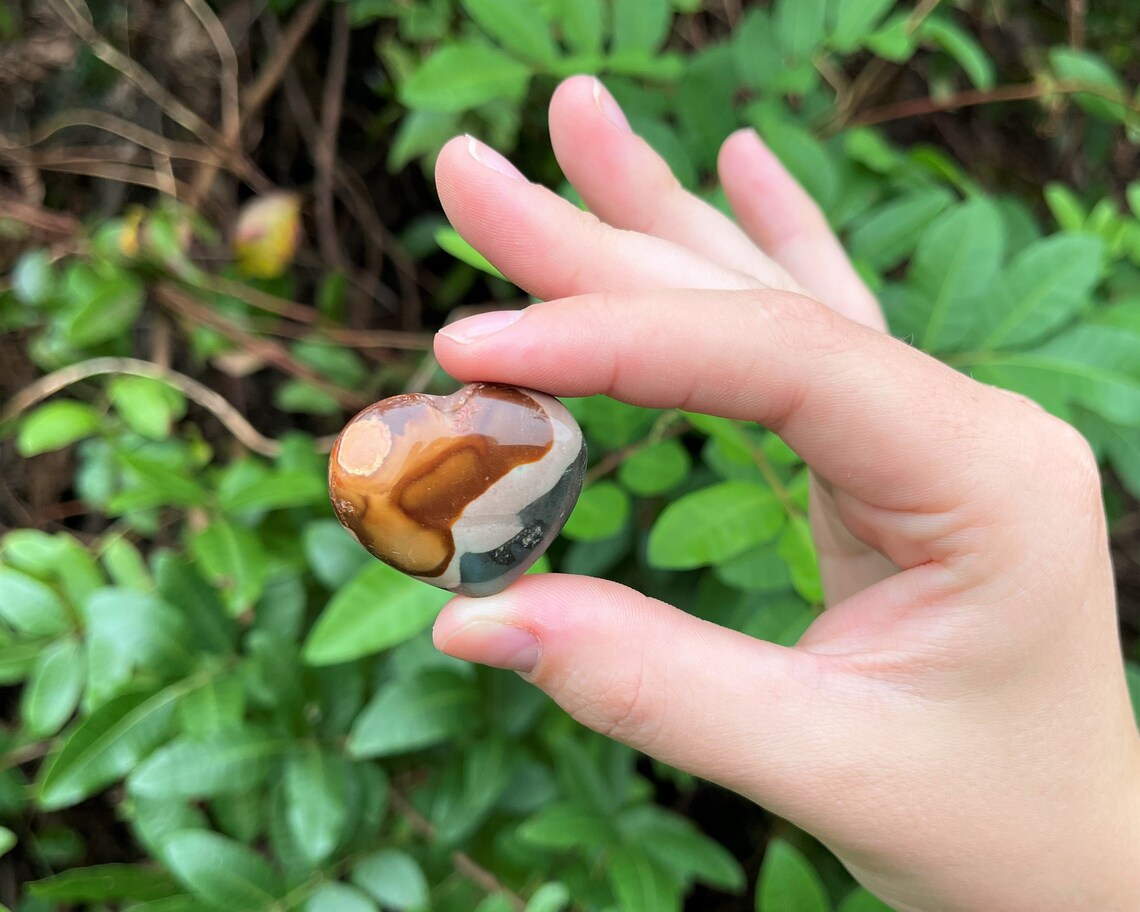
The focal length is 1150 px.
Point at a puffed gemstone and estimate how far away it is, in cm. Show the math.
Pixel: (458, 483)
Opposite edges: (331, 495), (584, 470)
Size in pixels = sqrt((584 - 331)^2 + (495 - 470)^2) = 254 px
Real size ≈ 3.7 cm
Distance from the camera = focal length * real size / size in pixels = 1150 * 3.7 / 254 = 16.8 cm
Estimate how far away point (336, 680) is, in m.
0.235
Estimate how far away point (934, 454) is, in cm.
16.5
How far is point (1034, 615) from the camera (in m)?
0.165
